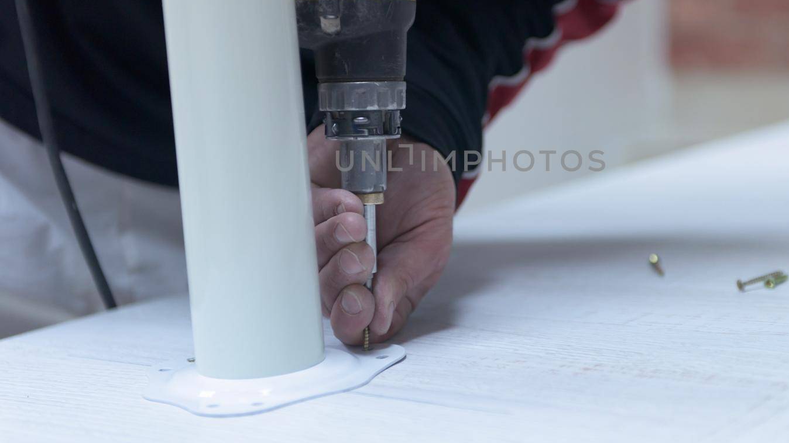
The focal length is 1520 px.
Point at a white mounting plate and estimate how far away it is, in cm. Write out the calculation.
Pixel: (269, 388)
Edge pixels: (143, 397), (405, 354)
Apparent size = sqrt((405 - 143)**2 + (397 - 354)**2) = 266 px
Physical size ~ 12.5 cm
Depth = focal length * physical size / apparent size = 1520 * 12.5 / 266 = 71.4 cm
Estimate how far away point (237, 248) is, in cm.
69.6
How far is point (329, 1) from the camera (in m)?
0.737
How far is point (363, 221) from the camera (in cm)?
76.9
